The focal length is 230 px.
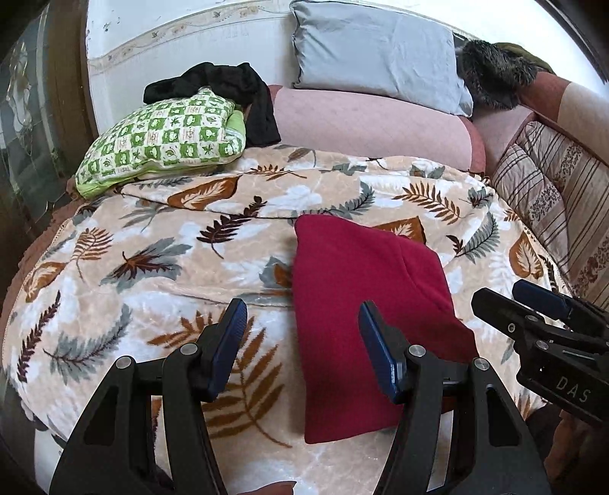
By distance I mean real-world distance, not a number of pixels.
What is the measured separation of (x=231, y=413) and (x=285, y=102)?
27.49 inches

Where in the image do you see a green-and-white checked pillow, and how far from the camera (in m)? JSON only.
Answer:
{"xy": [164, 141], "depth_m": 0.441}

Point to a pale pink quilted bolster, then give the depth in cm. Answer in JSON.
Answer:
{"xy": [373, 122], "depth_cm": 56.5}

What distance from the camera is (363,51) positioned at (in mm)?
527

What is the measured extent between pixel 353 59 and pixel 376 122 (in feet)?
0.789

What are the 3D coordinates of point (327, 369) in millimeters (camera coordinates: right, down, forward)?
(22, 103, 183)

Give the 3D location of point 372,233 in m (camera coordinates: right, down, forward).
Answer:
(0.093, -0.022, 0.299)

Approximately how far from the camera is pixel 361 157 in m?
0.595

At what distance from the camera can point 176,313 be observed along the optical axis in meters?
0.261

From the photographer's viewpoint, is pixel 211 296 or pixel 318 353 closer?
pixel 318 353

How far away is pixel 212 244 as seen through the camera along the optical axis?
0.365 m

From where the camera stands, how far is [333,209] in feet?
1.393

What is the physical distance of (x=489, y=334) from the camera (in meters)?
0.239

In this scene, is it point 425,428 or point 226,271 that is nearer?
point 425,428

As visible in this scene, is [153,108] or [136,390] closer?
[136,390]

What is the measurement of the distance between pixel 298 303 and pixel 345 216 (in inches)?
9.20

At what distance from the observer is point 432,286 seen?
0.241m

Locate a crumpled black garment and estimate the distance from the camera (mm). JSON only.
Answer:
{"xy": [228, 95], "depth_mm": 553}

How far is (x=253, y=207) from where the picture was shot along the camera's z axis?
43.0 cm

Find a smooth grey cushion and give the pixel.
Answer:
(377,53)

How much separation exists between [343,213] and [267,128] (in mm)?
344
